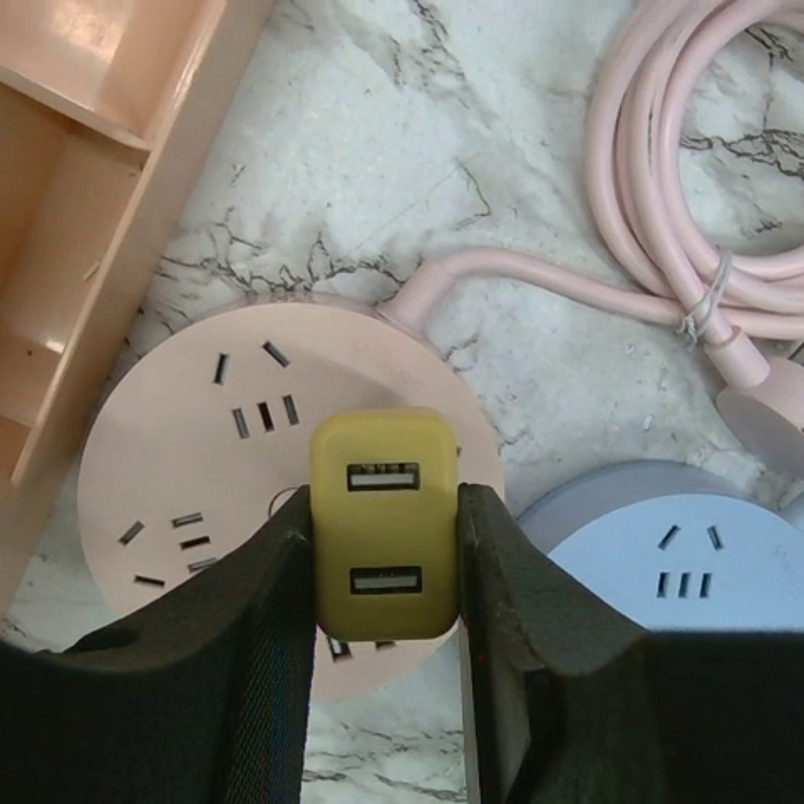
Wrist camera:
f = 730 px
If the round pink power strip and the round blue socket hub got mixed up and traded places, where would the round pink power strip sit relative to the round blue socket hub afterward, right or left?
Right
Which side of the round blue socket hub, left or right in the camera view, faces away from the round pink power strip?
Right
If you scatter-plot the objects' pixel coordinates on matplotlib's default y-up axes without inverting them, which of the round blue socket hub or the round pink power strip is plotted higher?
The round blue socket hub
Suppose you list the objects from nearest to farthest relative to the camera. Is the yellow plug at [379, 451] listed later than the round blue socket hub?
No
